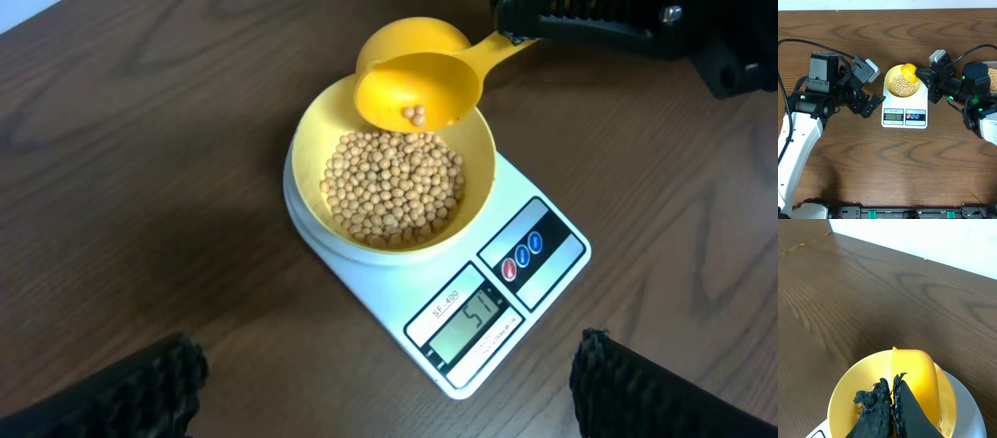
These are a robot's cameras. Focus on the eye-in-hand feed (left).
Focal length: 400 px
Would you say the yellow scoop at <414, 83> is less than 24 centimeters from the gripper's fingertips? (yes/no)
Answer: Yes.
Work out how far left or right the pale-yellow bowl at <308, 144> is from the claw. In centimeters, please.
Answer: 5.2 centimeters left.
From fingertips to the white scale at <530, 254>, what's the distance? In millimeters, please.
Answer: 217 millimeters.
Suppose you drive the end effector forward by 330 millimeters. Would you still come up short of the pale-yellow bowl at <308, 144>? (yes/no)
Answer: No.
